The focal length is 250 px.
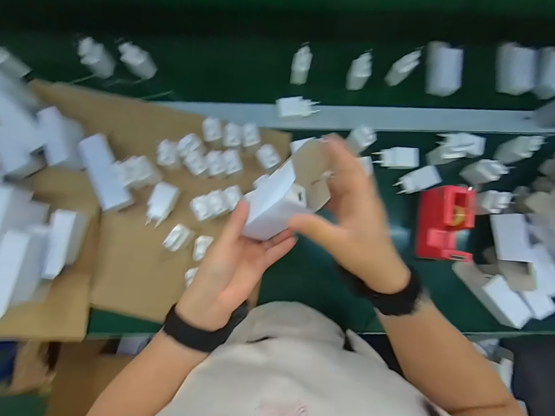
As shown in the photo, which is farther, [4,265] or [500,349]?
[500,349]

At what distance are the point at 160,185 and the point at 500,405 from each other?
537 millimetres

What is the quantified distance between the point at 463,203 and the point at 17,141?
78.7cm

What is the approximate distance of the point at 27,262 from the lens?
39.1cm

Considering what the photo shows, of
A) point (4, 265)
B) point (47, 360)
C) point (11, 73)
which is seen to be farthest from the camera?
point (47, 360)

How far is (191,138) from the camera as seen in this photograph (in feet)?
1.434

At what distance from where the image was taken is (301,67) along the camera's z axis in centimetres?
50.2

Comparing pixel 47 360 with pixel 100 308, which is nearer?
pixel 100 308

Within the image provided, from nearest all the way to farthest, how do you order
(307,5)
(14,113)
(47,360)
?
(14,113) → (307,5) → (47,360)

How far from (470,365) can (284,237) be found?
9.03 inches

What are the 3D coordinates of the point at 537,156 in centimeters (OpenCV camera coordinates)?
(53.8, -10.6, 51.1)

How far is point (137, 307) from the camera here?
0.461 meters

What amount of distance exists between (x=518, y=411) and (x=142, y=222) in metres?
0.562

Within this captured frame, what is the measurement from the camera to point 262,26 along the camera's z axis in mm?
738

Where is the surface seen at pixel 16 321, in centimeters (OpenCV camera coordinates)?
(-41.5, 18.0, 39.2)

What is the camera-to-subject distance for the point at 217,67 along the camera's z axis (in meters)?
0.722

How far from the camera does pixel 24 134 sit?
0.435m

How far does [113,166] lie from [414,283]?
0.471 metres

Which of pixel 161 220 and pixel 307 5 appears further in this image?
pixel 307 5

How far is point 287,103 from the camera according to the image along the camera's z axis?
491 mm

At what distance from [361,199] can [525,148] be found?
0.491 meters

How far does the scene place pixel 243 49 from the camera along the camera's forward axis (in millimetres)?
743

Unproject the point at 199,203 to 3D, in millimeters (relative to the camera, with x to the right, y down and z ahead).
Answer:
(-132, -7, 417)
